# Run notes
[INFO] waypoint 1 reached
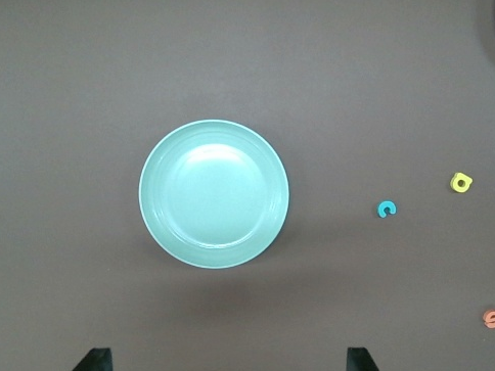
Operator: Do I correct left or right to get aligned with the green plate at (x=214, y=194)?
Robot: left
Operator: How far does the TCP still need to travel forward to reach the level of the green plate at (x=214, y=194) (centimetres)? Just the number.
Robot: 38.4
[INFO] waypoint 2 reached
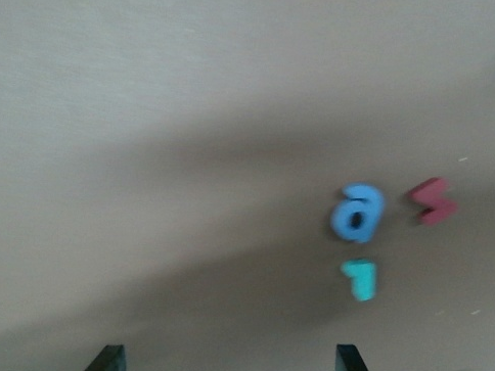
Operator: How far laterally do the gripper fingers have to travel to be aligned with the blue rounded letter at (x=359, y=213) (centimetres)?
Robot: 7.2 to the right
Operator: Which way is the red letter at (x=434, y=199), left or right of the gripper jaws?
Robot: right
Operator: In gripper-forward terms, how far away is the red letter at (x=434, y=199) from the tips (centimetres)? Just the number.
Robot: 7.8
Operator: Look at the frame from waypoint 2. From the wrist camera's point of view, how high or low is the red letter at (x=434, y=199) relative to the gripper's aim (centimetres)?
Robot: 6.0 up
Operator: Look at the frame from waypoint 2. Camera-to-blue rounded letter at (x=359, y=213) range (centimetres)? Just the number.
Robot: 23.5
